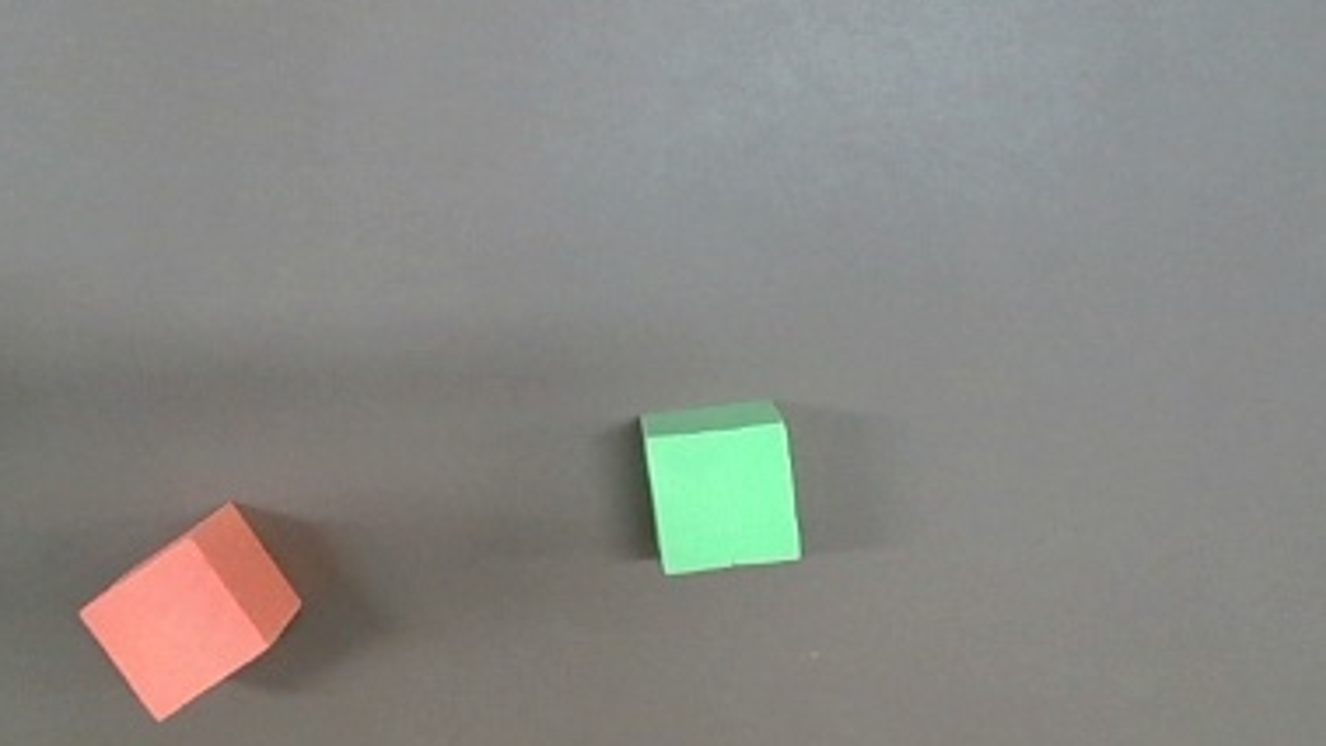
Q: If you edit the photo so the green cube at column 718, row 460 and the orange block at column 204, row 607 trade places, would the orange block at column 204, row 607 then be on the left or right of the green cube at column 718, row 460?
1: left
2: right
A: 2
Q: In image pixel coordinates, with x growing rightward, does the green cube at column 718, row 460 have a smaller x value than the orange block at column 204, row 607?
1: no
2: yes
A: 1
